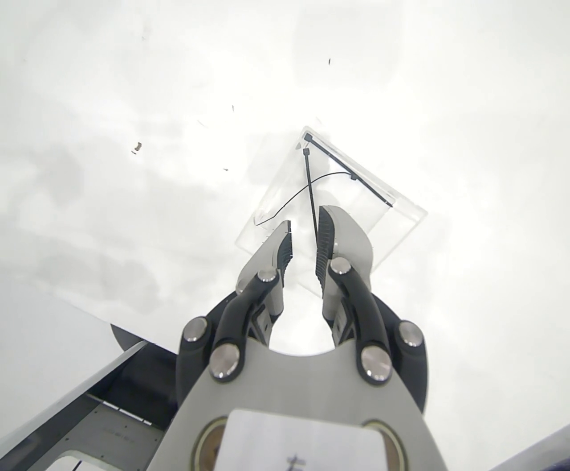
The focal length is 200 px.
[request] Which is nearest the camera out of pixel 209,166 and pixel 367,262?
[reply] Pixel 367,262
[request] How far is pixel 367,334 from pixel 202,137? (Unit: cm) No need to be exact.
[reply] 18 centimeters
[request] How far off is pixel 462,365 from pixel 367,262? (Unit: cm) No need to be exact.
[reply] 23 centimeters
[request] I want to know how far pixel 367,334 is from the camera. (Unit: cm) No need to be exact.
[reply] 6 centimeters
[request] From the viewpoint of this shot, is pixel 294,265 under 10 centimeters away? Write 1 for yes and 0 for no.
[reply] 0
